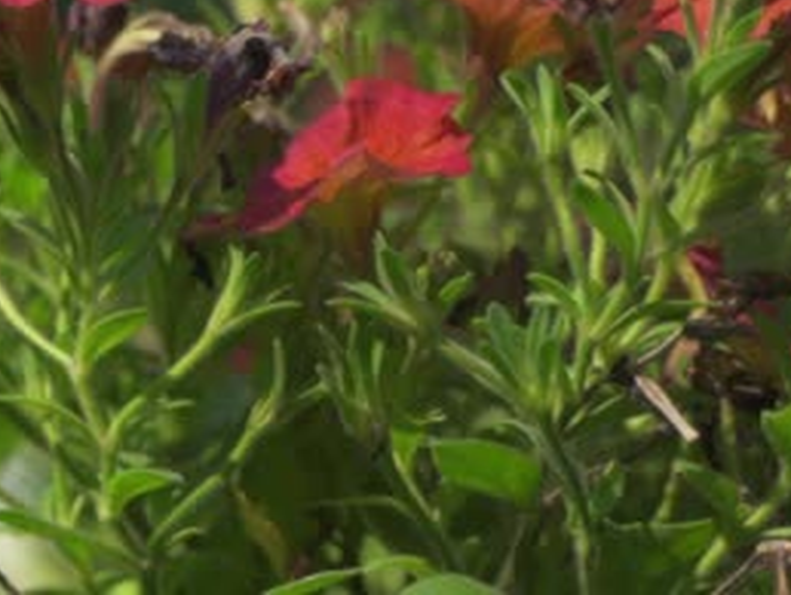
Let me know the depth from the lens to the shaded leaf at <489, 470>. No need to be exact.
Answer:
63 centimetres.
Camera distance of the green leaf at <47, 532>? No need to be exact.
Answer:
66 centimetres.
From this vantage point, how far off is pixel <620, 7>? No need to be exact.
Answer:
65 centimetres.
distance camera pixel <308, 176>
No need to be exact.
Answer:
66 centimetres.
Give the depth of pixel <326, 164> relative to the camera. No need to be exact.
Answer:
67 centimetres.
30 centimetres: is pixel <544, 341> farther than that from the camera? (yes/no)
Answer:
Yes.
